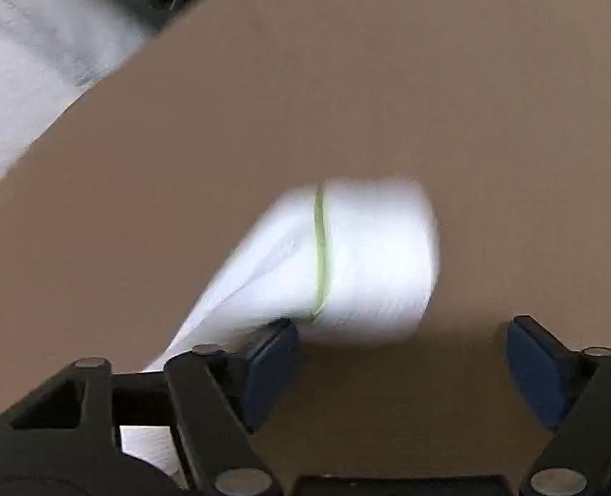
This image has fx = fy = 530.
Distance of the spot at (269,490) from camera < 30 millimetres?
no

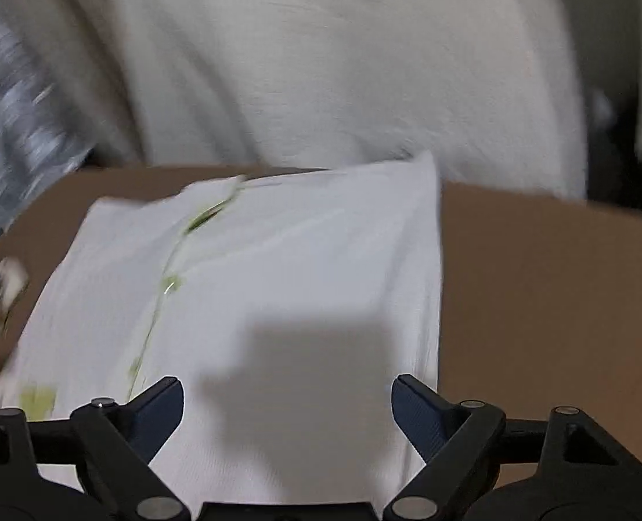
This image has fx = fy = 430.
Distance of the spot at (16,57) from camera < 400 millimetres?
no

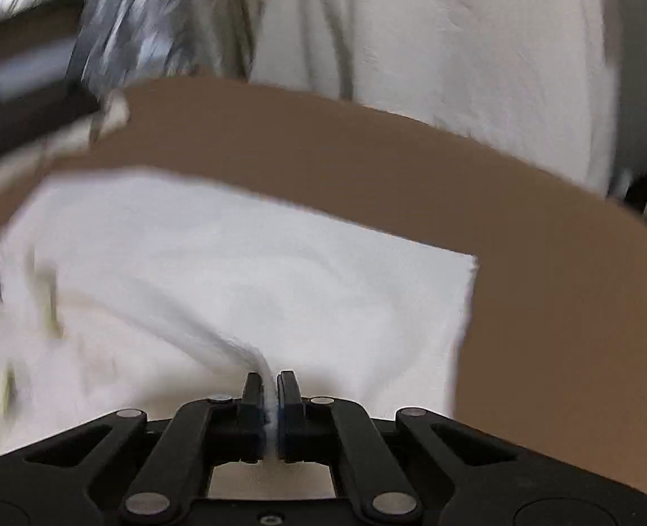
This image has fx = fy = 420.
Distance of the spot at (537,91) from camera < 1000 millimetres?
yes

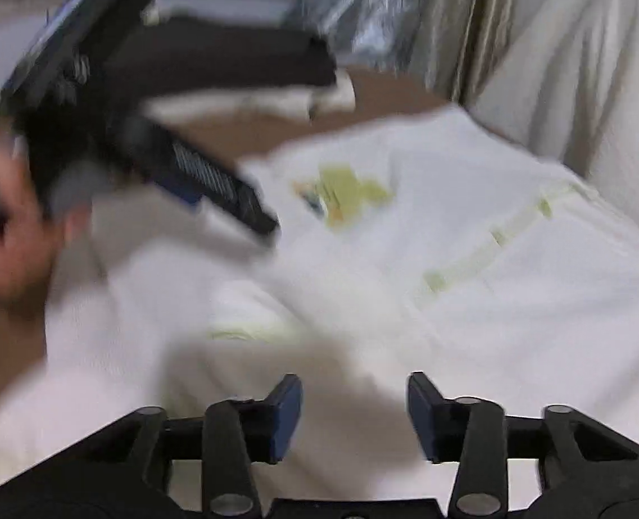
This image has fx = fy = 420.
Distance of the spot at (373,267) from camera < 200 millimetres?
no

